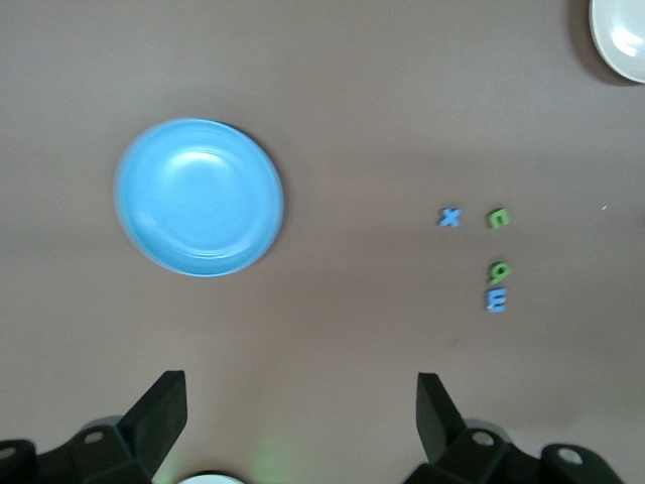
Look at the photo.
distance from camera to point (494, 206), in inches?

Measured from the camera, point (494, 206) is 21.2 inches away.

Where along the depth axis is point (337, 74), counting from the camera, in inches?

The distance between the lens and point (337, 74) is 18.6 inches.

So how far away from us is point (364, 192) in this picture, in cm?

Point (364, 192) sits 52.0 centimeters from the camera.

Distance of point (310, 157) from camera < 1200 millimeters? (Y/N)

Y

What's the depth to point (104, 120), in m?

The z-distance from the camera to point (104, 120) is 0.470 meters.

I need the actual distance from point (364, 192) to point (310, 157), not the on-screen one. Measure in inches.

Measured in 3D, the distance from point (364, 192) to point (310, 157) is 3.3 inches.

